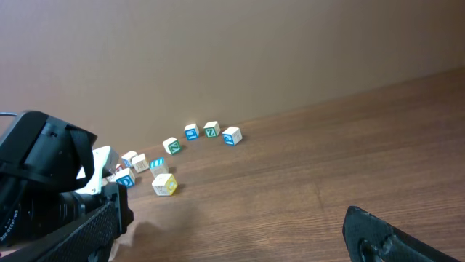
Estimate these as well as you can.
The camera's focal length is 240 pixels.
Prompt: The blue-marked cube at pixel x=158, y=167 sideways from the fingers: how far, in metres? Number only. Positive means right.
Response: -0.152

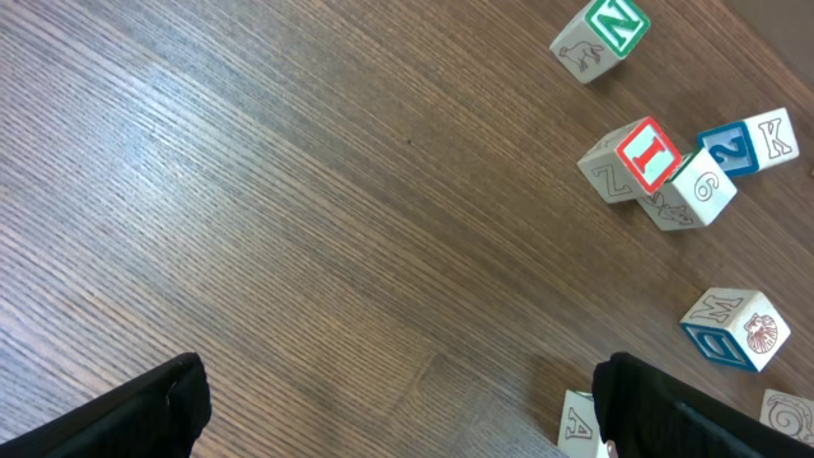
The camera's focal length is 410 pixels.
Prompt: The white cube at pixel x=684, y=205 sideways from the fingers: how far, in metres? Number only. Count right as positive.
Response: 0.142

